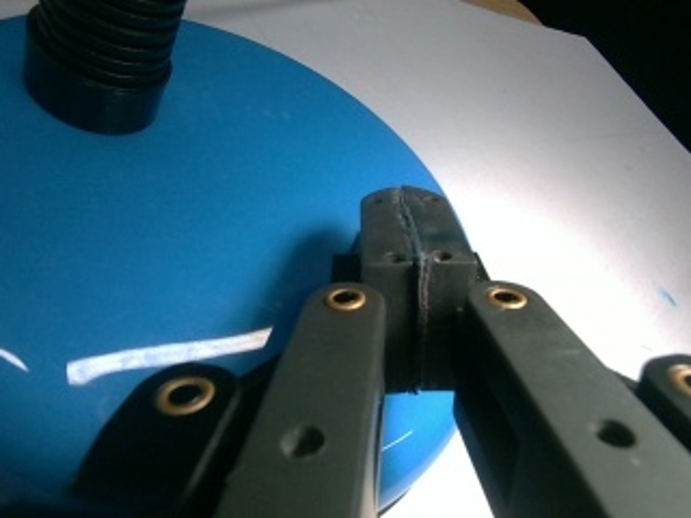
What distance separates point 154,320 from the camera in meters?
0.082

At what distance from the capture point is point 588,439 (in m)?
0.045

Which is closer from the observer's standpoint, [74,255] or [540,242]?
[74,255]

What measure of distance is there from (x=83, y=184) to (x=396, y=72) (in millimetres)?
186

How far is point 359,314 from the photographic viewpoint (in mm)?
67

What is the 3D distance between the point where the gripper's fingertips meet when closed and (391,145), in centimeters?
5.4

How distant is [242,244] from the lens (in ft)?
0.328

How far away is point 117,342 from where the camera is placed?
0.077 m

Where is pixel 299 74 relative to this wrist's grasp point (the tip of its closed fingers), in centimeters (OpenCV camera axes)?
(-2.6, -5.3, 3.9)

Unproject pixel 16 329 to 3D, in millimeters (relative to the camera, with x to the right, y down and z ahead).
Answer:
(-49, 10, 72)

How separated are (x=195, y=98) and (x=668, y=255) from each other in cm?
29.5

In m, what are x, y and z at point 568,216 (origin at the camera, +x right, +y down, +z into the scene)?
(0.119, -0.022, 0.242)

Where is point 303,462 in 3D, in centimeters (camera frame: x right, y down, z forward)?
(-0.4, 2.0, 4.5)

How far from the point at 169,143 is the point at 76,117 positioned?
18 mm

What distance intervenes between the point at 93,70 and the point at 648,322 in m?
0.245

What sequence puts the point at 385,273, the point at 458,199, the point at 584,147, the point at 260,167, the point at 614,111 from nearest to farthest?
the point at 385,273, the point at 260,167, the point at 458,199, the point at 584,147, the point at 614,111

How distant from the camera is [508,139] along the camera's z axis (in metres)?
0.262

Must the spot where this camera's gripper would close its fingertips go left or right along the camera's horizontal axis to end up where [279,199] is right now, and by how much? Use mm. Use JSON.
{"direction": "left", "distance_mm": 27}

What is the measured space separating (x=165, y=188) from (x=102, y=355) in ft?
0.123

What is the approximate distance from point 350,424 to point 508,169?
21.7cm

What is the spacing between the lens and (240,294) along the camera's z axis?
0.093 m

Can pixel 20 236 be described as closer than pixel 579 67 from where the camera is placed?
Yes

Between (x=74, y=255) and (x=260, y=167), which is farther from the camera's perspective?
(x=260, y=167)

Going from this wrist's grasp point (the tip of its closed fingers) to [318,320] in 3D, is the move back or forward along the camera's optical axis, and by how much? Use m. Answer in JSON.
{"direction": "back", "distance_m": 0.041}

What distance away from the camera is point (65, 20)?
0.272 ft

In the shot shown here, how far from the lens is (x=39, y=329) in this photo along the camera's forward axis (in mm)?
73

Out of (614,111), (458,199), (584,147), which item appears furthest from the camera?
(614,111)
